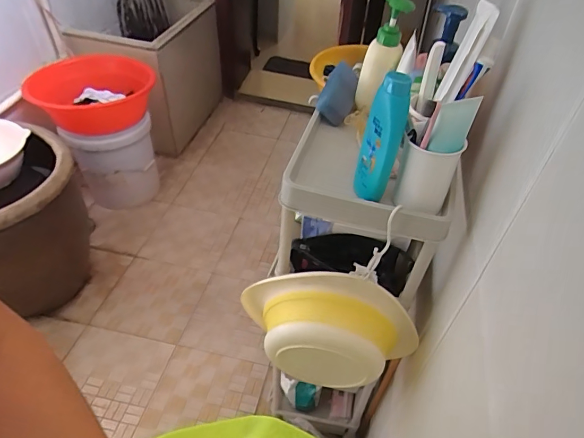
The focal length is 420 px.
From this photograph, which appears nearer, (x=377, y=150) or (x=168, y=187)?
(x=377, y=150)

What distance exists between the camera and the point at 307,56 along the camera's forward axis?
2601 mm

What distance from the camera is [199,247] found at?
1.638 meters

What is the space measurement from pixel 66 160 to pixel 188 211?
587 mm

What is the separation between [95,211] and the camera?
1.786m

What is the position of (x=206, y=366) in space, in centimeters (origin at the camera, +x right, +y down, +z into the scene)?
(-26.2, 45.6, 129.9)

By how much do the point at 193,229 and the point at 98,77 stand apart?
0.657 meters

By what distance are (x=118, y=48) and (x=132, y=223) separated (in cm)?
70.9

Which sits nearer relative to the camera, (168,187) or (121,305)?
(121,305)

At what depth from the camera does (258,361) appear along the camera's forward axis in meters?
1.291

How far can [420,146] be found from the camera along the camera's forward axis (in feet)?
1.550

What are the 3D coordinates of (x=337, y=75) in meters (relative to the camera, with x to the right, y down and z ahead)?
(0.076, -0.234, 0.683)

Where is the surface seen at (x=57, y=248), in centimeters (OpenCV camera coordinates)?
(-70.0, 9.1, 130.6)

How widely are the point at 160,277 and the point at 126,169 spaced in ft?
1.425

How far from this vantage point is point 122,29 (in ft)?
6.698

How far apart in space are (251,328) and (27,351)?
1.038m

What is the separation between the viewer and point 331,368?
63.5 cm

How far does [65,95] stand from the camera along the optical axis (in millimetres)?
1667

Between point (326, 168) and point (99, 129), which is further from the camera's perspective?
point (99, 129)

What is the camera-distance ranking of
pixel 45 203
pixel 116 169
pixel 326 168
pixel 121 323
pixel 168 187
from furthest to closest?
pixel 168 187
pixel 116 169
pixel 121 323
pixel 45 203
pixel 326 168

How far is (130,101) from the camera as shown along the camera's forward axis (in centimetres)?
152.1

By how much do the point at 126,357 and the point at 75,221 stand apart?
456 mm

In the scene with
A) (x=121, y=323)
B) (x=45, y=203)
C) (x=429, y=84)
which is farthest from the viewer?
(x=121, y=323)
